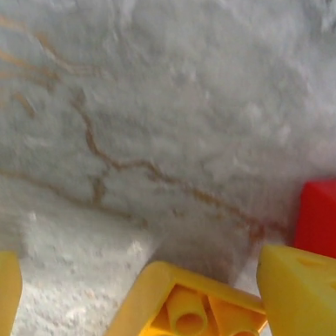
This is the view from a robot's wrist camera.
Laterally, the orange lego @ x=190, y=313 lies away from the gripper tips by 1.4 cm to the right.
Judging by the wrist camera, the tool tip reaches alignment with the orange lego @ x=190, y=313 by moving down.
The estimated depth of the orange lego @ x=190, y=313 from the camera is 9.3 cm.
